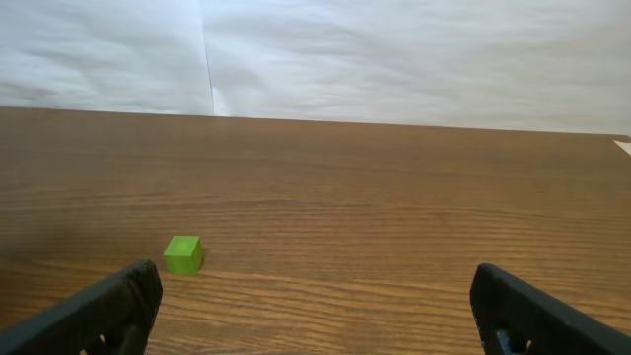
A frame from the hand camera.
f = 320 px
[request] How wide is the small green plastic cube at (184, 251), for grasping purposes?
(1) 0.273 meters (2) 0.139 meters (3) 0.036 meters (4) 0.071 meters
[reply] (3) 0.036 meters
